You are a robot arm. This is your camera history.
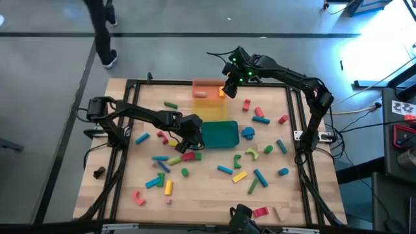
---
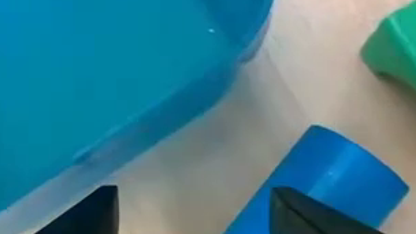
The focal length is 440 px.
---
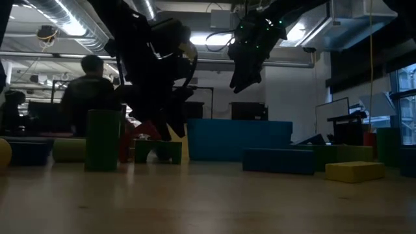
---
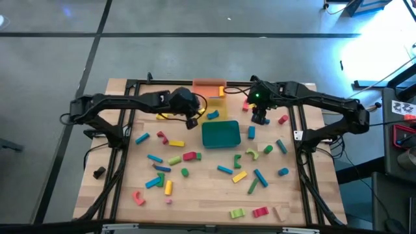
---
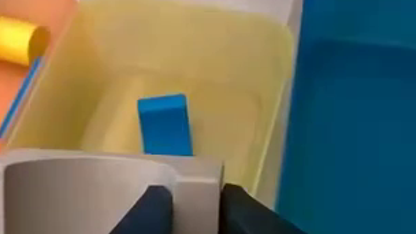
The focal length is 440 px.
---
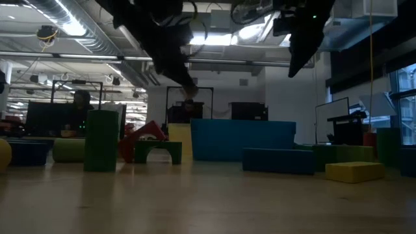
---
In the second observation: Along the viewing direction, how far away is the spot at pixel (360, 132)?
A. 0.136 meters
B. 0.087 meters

A.

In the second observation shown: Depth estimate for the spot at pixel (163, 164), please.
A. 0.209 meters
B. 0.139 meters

B.

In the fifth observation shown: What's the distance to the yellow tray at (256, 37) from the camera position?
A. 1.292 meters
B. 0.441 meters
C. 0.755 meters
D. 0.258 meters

D.

